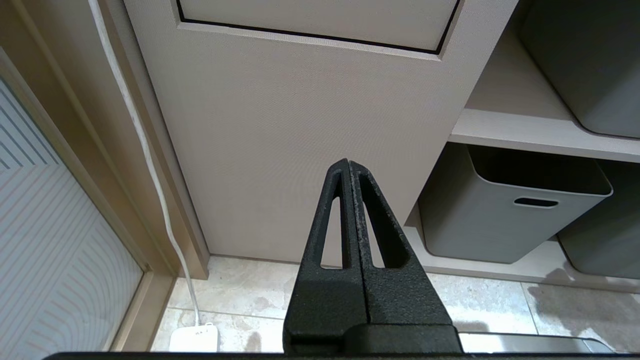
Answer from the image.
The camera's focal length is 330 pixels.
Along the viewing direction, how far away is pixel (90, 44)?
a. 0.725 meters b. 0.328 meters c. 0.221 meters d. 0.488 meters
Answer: b. 0.328 meters
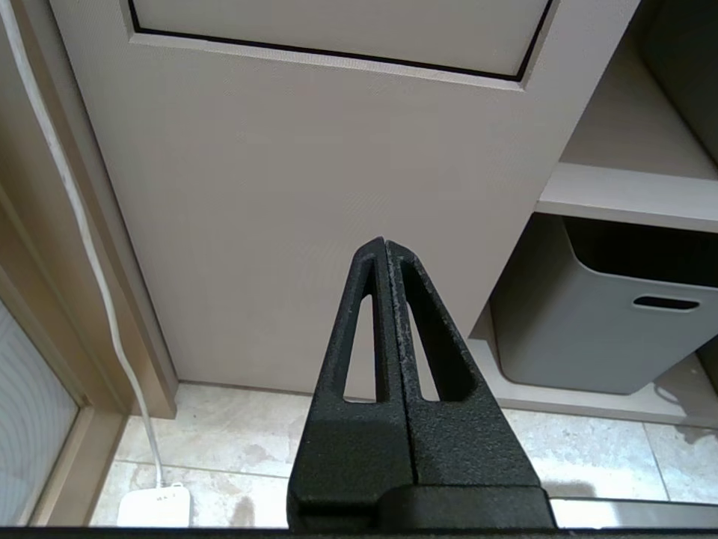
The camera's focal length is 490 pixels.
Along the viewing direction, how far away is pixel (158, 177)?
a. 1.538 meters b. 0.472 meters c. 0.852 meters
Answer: b. 0.472 meters
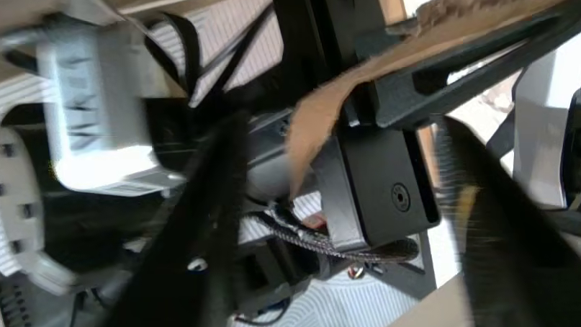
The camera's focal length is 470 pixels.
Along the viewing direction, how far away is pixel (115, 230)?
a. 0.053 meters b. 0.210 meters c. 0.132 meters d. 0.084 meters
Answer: b. 0.210 meters
